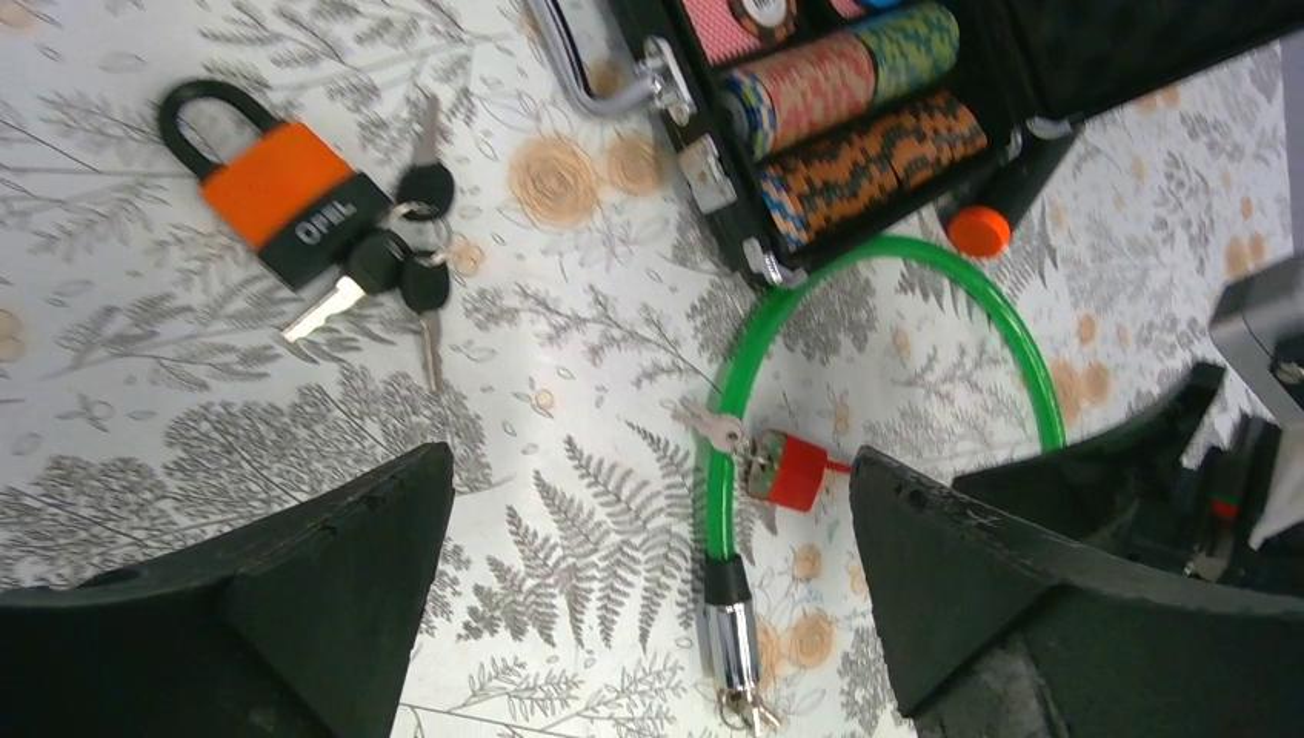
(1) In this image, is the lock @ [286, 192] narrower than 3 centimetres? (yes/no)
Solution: no
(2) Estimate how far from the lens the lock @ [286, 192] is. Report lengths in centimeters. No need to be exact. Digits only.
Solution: 22
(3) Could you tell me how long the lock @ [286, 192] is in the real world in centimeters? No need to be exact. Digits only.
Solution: 8
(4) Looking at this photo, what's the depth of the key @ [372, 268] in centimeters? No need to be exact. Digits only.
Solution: 24
